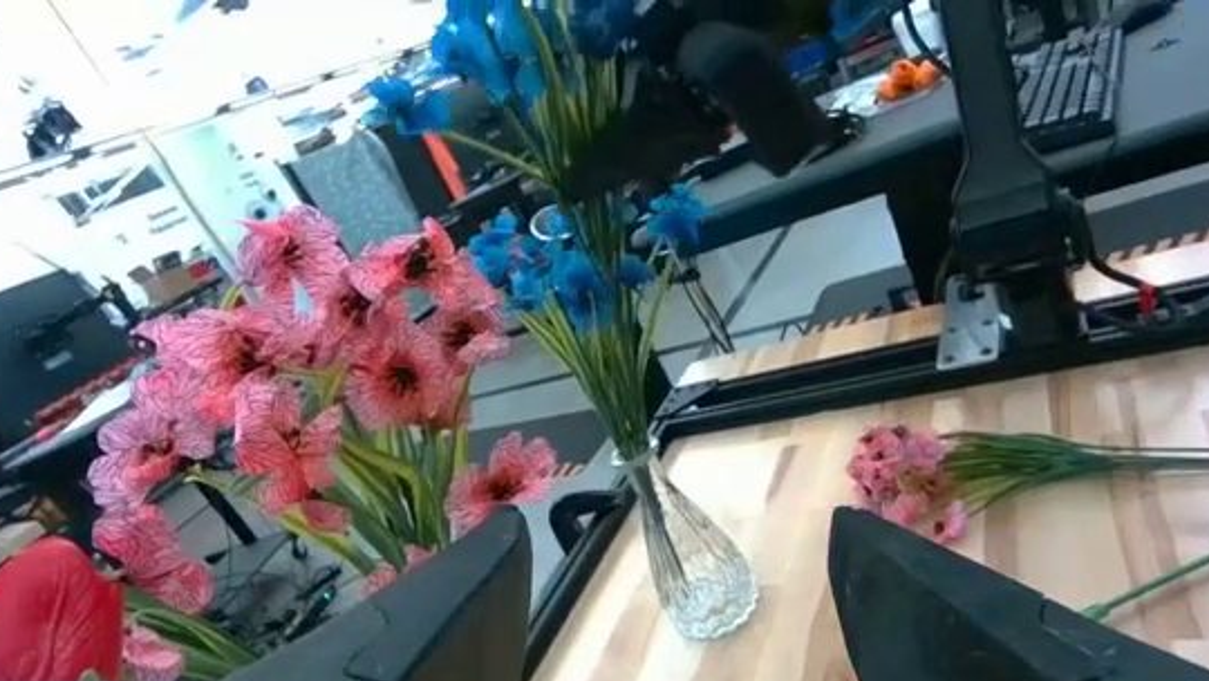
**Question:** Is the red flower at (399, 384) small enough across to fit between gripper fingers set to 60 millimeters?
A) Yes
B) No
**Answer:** A) Yes

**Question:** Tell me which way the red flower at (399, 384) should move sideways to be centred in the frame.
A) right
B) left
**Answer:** A) right

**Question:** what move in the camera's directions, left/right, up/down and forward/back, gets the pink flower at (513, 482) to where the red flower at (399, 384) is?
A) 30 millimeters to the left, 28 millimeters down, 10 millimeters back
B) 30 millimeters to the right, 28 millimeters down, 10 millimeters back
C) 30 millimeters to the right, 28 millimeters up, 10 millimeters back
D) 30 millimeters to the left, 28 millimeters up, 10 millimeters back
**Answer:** D) 30 millimeters to the left, 28 millimeters up, 10 millimeters back

